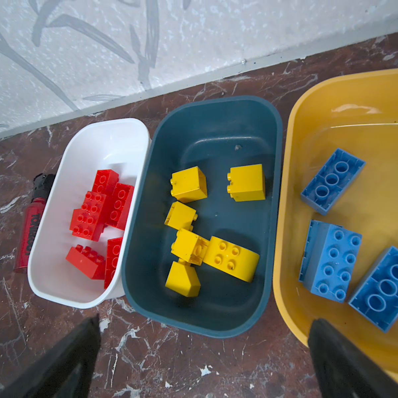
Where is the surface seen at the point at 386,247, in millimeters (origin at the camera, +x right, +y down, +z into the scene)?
(189, 45, 223)

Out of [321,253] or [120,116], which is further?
[120,116]

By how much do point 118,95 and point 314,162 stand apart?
0.422 meters

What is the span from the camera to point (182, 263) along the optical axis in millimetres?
269

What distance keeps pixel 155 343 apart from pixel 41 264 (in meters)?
0.194

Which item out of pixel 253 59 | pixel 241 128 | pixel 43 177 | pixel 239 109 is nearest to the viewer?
pixel 239 109

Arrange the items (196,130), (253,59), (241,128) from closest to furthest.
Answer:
(241,128)
(196,130)
(253,59)

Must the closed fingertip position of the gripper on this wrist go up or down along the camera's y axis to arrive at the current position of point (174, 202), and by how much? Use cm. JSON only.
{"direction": "up", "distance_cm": 4.6}

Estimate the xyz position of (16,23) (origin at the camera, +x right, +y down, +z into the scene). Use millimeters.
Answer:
(-297, -269, 370)

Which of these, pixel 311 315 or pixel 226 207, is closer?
pixel 311 315

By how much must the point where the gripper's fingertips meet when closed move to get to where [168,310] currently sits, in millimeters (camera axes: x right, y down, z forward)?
(-33, 62, 147)

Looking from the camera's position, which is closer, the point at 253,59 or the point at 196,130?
the point at 196,130

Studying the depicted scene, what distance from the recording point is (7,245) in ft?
1.487

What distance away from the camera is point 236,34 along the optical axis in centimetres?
35.8

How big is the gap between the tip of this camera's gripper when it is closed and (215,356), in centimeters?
19.7

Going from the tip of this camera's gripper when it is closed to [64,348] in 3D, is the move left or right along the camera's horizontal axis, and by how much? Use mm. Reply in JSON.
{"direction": "left", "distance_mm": 44}

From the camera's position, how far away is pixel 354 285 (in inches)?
8.82

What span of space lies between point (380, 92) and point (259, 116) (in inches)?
4.78

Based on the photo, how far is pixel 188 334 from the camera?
27.1 cm

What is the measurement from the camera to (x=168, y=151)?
1.053 feet

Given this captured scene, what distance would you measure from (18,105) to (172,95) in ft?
1.353

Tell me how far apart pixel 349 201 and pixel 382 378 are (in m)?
0.225

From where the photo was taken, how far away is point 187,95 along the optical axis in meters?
0.395

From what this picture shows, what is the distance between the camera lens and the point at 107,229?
36.2 cm

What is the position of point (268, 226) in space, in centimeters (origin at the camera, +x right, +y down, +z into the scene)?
(8.3, 3.1, 26.8)

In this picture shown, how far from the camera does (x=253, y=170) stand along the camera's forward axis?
0.268 m

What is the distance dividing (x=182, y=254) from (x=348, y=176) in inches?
7.99
